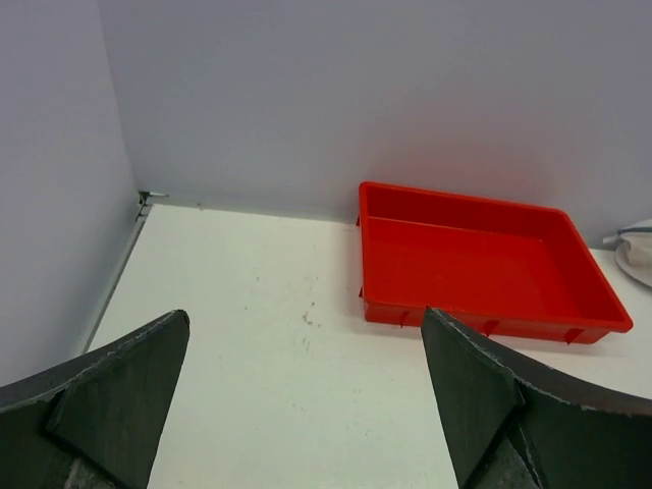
<question>Check whether the distance from the camera to point (475, 101) is below 40 centimetres. Return a boolean.</question>
<answer>false</answer>
<question>Point (83, 368) nearer to the lens than point (36, 264)? Return a boolean.</question>
<answer>true</answer>
<question>need distance point (36, 264) to point (459, 72)
[cm] Digits only.</question>
<answer>66.8</answer>
<question>Please report how much more distance separates the camera from point (208, 425) than from point (159, 396). [cm] Digits only.</question>
<answer>37.7</answer>
<question>What's the range from the camera to point (459, 72) (cm)? Digits only.</question>
<answer>64.0</answer>
